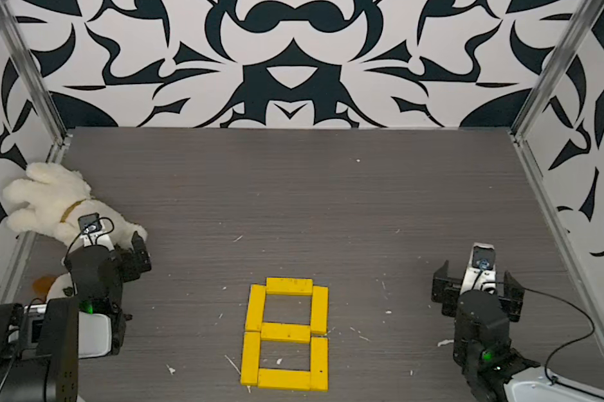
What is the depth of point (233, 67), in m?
1.131
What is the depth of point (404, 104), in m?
1.220
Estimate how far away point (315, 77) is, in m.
1.157
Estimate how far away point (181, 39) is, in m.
1.073
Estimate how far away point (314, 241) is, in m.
1.036
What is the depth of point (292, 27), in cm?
105.0
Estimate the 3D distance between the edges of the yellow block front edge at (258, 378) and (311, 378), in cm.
9.2
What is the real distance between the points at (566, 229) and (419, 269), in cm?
38.7
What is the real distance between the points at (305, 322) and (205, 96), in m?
0.590
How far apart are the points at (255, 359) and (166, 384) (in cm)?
16.1
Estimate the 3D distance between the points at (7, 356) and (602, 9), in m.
1.186
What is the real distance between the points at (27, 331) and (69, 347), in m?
0.066
